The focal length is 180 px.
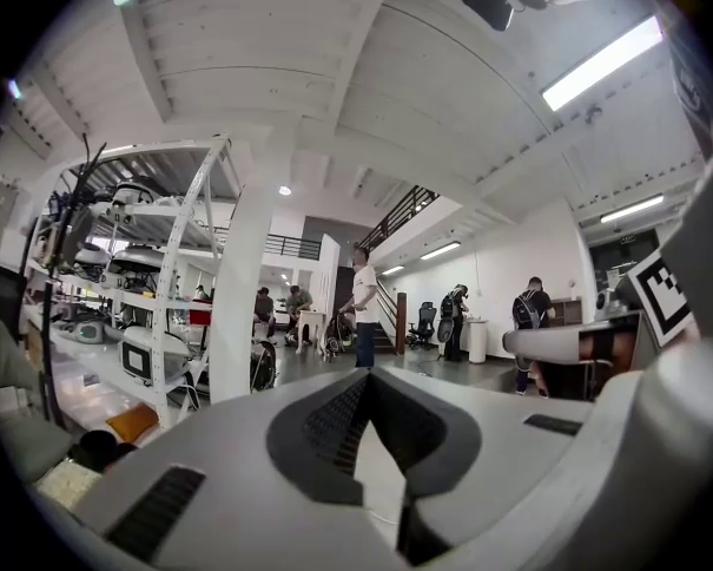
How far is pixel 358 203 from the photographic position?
6.561m

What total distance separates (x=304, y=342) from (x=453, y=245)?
3.419 meters

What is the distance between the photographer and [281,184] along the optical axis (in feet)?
3.901

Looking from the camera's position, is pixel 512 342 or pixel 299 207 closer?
pixel 512 342

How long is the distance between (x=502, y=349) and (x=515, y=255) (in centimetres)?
153.5

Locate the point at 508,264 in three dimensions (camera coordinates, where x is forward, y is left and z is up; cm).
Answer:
(236.0, -247.4, 32.9)

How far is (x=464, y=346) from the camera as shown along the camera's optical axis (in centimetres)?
299.0

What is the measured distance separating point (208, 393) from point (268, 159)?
5.781 ft

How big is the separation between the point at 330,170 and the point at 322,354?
5.269 m

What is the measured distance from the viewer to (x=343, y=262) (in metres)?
6.382

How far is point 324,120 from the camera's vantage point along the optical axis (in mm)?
1238

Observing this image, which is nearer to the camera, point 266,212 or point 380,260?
point 266,212

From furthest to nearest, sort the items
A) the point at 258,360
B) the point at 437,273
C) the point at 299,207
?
the point at 299,207
the point at 437,273
the point at 258,360

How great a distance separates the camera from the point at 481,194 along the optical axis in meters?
1.793

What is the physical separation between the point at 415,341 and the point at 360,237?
14.329 feet

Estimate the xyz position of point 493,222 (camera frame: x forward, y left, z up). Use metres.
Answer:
(2.564, -2.399, 1.106)

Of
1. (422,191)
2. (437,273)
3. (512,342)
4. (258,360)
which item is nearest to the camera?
(512,342)

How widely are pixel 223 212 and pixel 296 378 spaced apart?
247.85 inches

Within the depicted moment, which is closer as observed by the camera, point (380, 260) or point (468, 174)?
point (468, 174)

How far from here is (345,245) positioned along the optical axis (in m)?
6.494

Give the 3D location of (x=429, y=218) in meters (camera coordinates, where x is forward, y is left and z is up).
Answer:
(2.750, -1.223, 1.118)

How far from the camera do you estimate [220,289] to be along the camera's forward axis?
90.2 cm

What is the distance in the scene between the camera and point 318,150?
4.569ft
